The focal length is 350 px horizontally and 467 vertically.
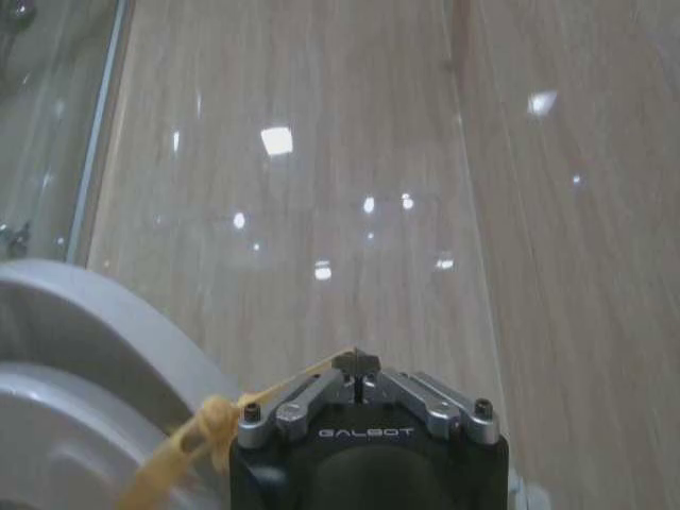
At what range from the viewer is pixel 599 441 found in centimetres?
39.1

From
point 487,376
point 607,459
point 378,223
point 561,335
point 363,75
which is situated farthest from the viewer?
point 363,75

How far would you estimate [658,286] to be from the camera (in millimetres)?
302

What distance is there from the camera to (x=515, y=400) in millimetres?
637

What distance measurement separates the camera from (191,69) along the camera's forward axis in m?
1.088

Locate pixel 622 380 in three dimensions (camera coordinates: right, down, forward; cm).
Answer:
(28.5, 9.3, 35.0)

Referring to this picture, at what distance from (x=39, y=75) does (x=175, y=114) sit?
521mm

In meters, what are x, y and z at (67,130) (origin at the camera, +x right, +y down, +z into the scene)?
(-0.842, -0.298, 1.051)

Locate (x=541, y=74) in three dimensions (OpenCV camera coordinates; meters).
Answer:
(0.284, -0.199, 0.492)

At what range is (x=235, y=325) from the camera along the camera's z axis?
822 millimetres

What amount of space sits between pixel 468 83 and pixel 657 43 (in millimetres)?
569

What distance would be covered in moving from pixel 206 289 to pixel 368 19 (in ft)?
2.514

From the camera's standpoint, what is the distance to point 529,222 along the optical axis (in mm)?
549

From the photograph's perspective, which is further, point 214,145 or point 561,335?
point 214,145

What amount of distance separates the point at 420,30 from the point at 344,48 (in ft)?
0.750

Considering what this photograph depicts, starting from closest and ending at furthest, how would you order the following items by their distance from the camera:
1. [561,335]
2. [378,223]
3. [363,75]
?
[561,335] < [378,223] < [363,75]

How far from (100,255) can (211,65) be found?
535 mm

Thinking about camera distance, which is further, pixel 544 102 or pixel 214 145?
pixel 214 145

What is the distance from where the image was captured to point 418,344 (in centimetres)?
76.2

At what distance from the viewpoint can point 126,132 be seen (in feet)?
3.445

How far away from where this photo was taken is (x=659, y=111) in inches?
11.63

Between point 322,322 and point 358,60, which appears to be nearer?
point 322,322

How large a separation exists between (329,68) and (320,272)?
486 mm
